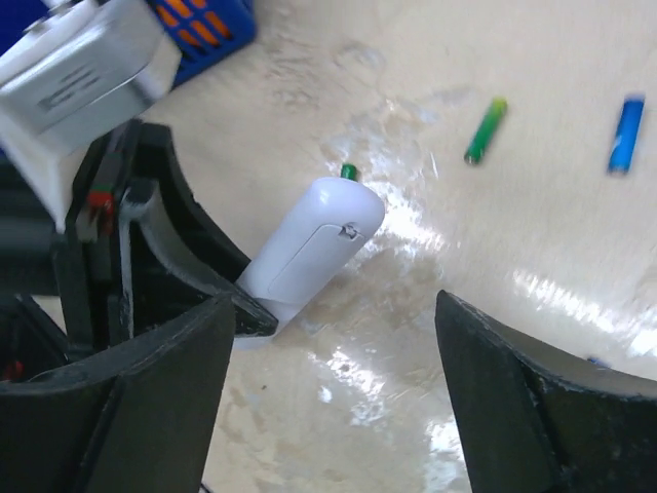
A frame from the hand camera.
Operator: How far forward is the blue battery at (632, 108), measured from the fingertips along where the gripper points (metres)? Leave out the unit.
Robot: 0.120
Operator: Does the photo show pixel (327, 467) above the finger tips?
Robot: No
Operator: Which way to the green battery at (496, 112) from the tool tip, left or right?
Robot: right
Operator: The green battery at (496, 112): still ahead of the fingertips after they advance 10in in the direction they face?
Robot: No
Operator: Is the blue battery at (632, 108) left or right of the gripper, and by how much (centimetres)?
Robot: 16.5 to the right
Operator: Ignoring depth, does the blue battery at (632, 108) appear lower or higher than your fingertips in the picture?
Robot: Higher
